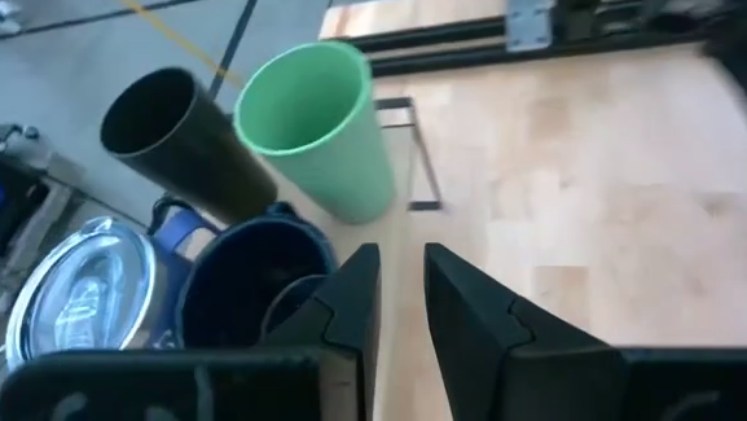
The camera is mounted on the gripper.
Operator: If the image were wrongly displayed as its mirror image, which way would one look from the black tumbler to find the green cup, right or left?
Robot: left
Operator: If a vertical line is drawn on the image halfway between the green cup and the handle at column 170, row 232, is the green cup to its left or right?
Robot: right
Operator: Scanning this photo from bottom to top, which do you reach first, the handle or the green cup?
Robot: the handle
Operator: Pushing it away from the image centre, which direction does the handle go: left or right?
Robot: left
